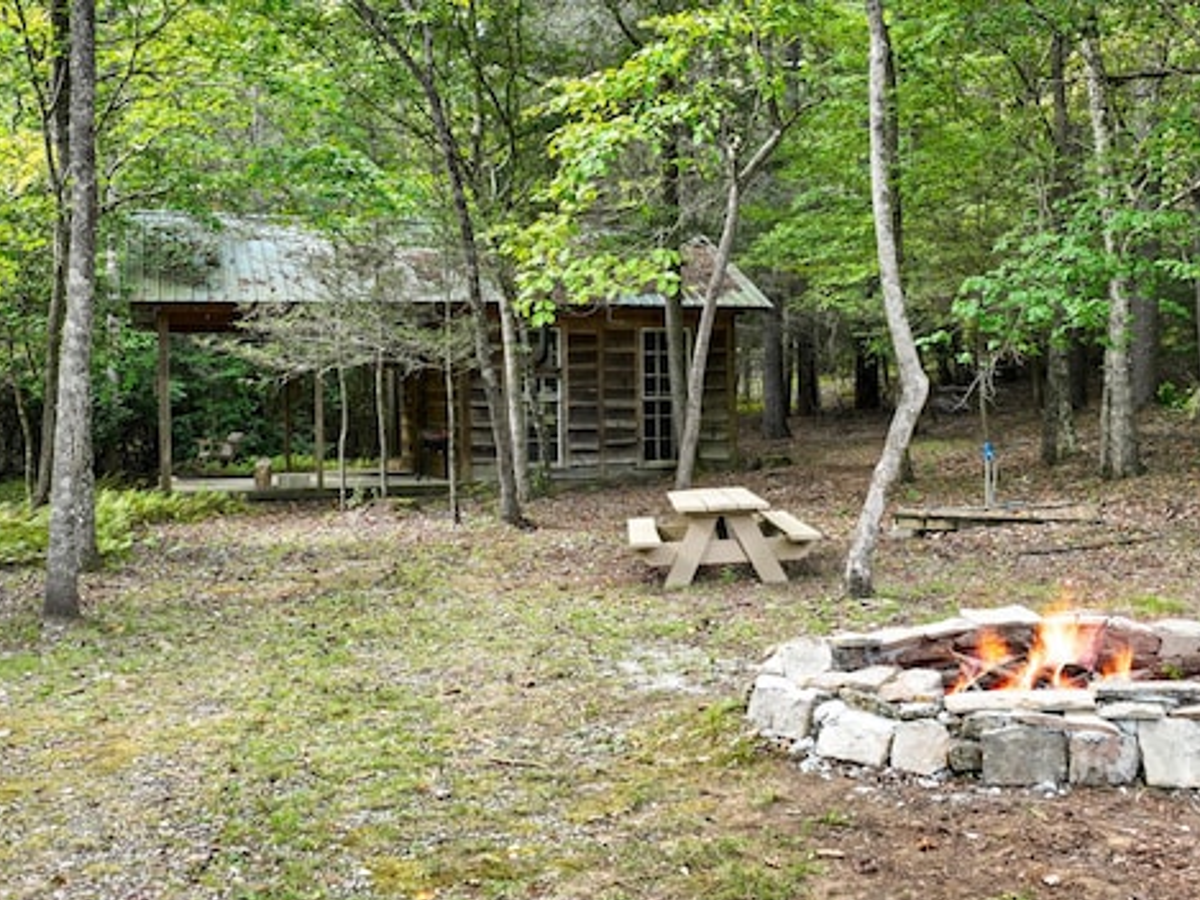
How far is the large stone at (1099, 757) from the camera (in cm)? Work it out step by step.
Opposite edges: (1068, 757), (1140, 757)
Real size: about 29.4 cm
Apparent size = 1140 - 1068 = 72 px
Focal length: about 1130 px
Distance from the camera = focal length * real size / apparent size = 1130 * 29.4 / 72 = 461.4 cm
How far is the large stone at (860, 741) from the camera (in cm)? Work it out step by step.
Opposite edges: (819, 728), (891, 745)
Real size: about 32.3 cm
Apparent size = sqrt((891 - 819)^2 + (745 - 728)^2) = 74 px
Distance from the camera = focal length * real size / apparent size = 1130 * 32.3 / 74 = 493.2 cm
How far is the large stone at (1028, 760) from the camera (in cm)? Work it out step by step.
Opposite edges: (982, 755), (1066, 755)
Real size: about 34.8 cm
Apparent size = 1066 - 982 = 84 px
Distance from the camera = focal length * real size / apparent size = 1130 * 34.8 / 84 = 468.1 cm
